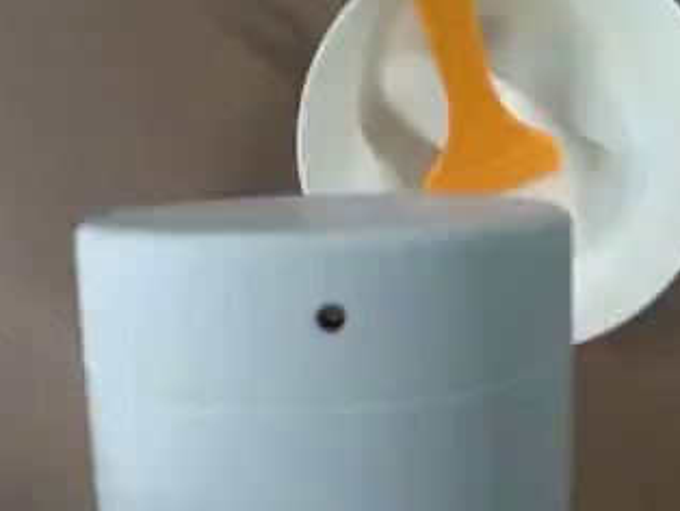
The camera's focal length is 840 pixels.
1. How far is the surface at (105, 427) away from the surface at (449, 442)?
3.7 cm
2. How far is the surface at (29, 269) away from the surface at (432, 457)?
25.0 cm
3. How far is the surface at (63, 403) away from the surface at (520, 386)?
24.6 cm
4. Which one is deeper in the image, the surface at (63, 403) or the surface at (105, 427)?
the surface at (63, 403)
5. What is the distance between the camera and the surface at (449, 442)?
8.2 cm
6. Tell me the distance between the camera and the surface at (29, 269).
30.2 cm
